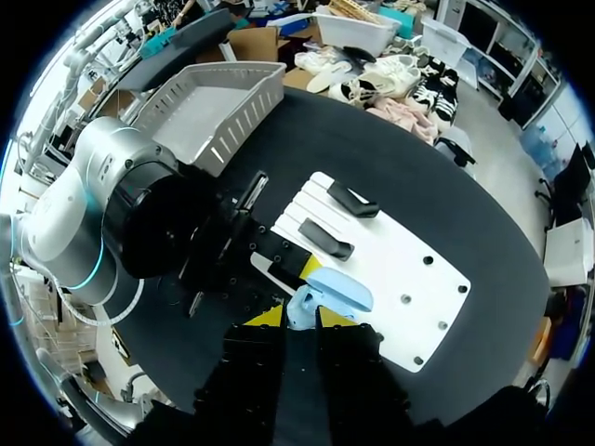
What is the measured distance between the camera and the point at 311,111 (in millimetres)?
311

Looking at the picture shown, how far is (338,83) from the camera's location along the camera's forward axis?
0.547m

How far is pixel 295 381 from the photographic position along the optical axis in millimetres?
225

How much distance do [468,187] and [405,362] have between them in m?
0.306

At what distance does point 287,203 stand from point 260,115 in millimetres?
180

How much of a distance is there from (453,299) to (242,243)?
0.286m

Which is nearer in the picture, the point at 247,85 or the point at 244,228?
the point at 244,228

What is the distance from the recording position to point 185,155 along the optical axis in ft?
1.080

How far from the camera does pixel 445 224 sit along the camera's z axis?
0.242 m

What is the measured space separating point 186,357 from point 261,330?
11.57 inches

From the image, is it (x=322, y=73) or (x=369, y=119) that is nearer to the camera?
(x=369, y=119)

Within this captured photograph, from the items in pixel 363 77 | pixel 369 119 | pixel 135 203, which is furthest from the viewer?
pixel 363 77

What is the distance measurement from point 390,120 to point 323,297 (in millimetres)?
572

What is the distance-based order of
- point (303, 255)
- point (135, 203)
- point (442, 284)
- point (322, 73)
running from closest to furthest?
1. point (135, 203)
2. point (303, 255)
3. point (442, 284)
4. point (322, 73)

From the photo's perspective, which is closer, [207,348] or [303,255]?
[303,255]

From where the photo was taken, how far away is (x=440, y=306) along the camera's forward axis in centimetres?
21.2

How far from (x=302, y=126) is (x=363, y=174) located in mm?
136

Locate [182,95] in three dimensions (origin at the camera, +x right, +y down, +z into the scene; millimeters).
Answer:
(-329, -383, 367)

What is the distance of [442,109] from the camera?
0.478 meters

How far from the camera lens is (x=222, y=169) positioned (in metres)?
0.302

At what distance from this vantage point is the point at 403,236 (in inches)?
9.39

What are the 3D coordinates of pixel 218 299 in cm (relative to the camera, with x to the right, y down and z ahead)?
(-12.1, 9.7, 25.8)

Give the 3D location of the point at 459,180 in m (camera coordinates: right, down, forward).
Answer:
(0.277, -0.092, 0.252)
